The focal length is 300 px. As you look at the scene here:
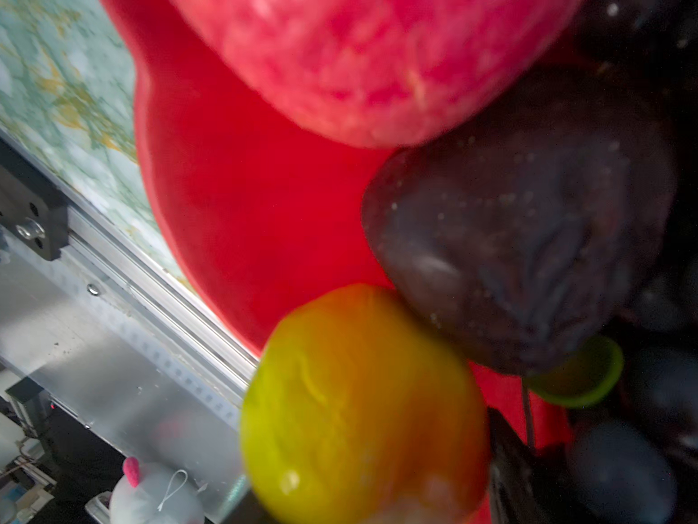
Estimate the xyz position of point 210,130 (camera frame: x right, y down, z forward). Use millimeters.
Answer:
(-31, -28, 75)

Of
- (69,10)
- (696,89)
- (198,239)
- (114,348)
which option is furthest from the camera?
(114,348)

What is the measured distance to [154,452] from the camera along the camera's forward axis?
493 millimetres

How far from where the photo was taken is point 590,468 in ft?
0.180

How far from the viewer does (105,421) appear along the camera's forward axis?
509 millimetres

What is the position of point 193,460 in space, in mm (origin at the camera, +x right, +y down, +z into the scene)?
(-190, 234, 425)

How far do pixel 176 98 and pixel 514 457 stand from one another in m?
0.106

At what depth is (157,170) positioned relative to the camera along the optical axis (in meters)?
0.077

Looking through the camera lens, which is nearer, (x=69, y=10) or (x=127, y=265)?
(x=69, y=10)

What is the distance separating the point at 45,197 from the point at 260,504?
0.766 ft

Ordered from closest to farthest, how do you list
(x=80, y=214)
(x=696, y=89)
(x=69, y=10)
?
(x=696, y=89), (x=69, y=10), (x=80, y=214)

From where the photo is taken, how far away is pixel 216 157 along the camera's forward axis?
0.079 meters

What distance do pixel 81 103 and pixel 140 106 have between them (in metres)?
0.130

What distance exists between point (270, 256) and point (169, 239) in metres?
0.025

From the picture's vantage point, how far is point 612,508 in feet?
0.170

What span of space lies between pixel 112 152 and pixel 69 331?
25.6 cm

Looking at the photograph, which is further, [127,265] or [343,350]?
[127,265]

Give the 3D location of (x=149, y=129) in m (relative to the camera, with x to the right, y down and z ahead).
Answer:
(-0.041, -0.026, 0.071)

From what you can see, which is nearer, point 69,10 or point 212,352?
point 69,10

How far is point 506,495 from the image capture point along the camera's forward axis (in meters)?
0.064

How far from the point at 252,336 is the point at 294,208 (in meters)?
0.040

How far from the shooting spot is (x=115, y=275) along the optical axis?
0.795 feet

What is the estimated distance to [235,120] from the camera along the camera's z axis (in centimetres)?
7.5
